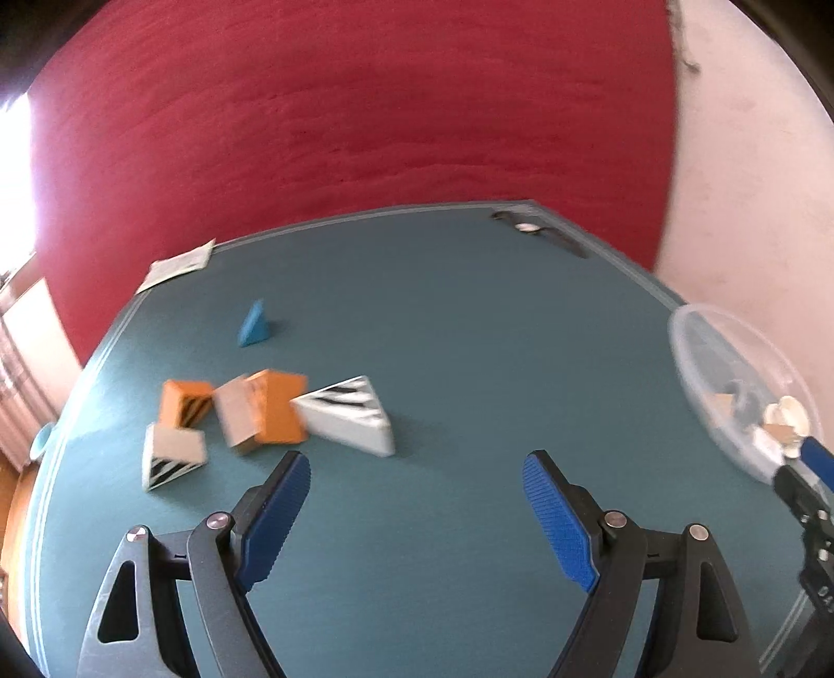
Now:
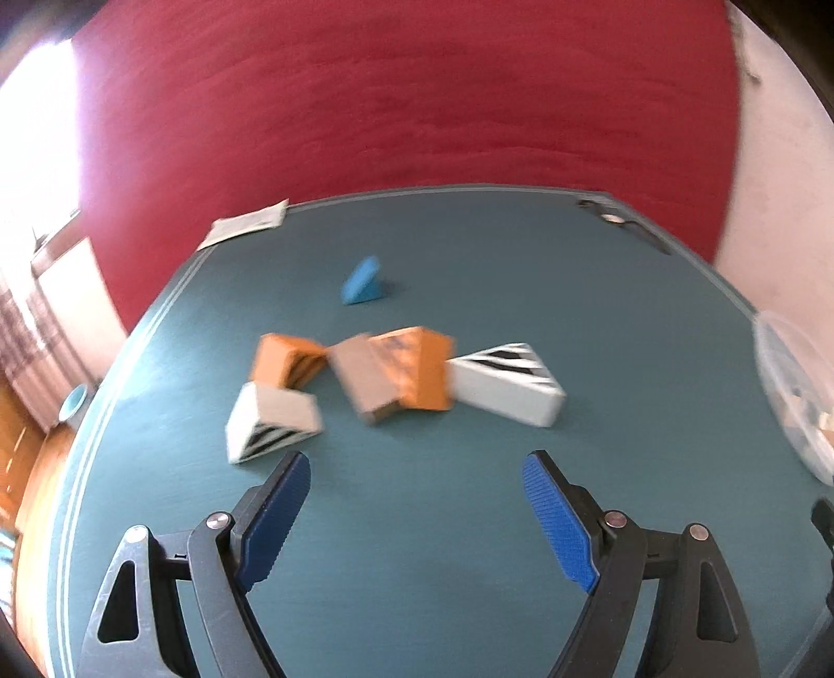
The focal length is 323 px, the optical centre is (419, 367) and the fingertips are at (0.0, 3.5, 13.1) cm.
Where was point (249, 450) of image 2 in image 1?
[153, 480]
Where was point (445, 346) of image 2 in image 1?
[296, 384]
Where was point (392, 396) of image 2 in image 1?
[251, 432]
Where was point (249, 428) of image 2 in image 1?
[149, 462]
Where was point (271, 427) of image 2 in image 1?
[164, 461]
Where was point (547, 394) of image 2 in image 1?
[373, 426]
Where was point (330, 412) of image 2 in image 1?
[214, 446]
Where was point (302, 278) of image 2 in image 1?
[211, 322]
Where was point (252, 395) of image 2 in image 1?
[151, 434]
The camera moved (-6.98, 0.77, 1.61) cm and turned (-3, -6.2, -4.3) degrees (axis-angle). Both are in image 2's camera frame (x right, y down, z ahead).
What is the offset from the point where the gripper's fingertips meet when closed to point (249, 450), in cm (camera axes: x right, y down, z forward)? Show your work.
Match in image 1: (153, 480)
Lens distortion: too large to triangulate
Depth ≈ 15.4 cm
Right of the camera ≈ -9.2 cm
Down from the camera ≈ 4.5 cm
From the fingertips = (right, down, depth) - fingertips = (-9.2, 4.5, 15.4) - (0.0, 3.5, 13.1) = (-9.2, 1.0, 2.3) cm
Is that point where the fingertips would close? no
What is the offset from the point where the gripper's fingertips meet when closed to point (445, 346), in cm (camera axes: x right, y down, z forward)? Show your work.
Match in image 1: (296, 384)
Lens distortion: small
Without the rotation = (296, 384) rotated by (3, 6.2, 4.3) degrees = (334, 359)
Shift in x = 334 - 445 = -111 px
Pixels from centre = 334 - 419 = -85 px
Depth = (focal length * move right - pixels from centre * move ahead) / shift = (323 * (-6.98) - (-85) * 1.61) / (-111) = (-2254.54 - (-136.85)) / (-111) = -2117.69 / (-111) = 19.1 cm
Right of the camera = (x - centre x) * depth / focal length = (445 - 419) * 19.1 / 323 = 1.5 cm
Down from the camera = (y - centre y) * depth / focal length = (346 - 367) * 19.1 / 323 = -1.2 cm
From the fingertips = (right, down, depth) - fingertips = (1.5, -1.2, 19.1) - (0.0, 3.5, 13.1) = (1.5, -4.7, 6.0) cm
Is that point where the fingertips would close? no
